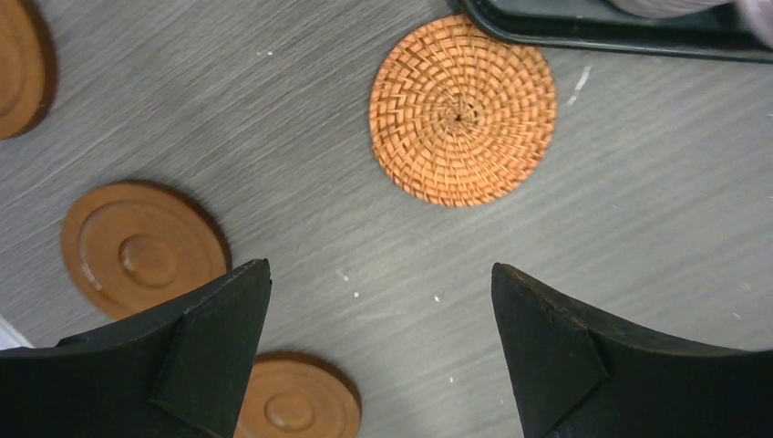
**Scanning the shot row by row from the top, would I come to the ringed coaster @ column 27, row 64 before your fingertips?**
Yes.

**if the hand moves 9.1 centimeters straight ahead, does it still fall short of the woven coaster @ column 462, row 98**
yes

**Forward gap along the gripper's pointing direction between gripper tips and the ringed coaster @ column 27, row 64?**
12.4 centimeters.

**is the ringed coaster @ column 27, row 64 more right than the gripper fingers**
no

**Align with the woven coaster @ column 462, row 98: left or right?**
From what I can see, right.

